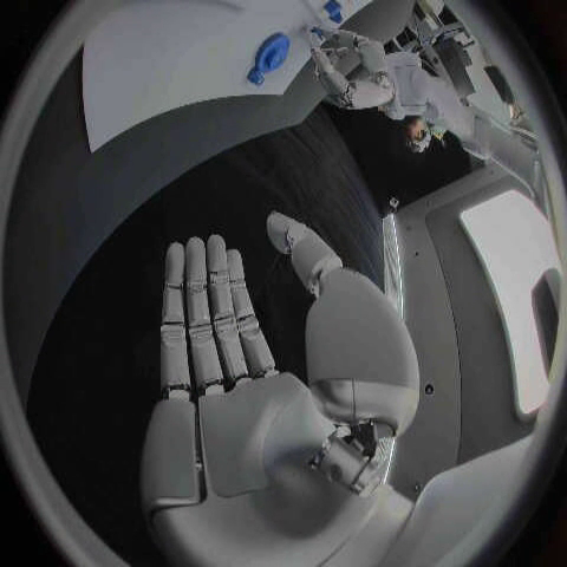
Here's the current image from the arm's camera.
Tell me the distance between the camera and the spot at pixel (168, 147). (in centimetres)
16
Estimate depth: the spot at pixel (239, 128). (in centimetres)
29
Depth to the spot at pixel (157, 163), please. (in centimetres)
17
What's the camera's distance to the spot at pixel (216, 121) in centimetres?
21
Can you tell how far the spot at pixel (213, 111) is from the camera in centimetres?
18
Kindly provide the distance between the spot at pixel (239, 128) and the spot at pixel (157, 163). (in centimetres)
20
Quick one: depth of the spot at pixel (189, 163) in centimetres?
25
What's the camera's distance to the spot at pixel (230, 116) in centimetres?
23
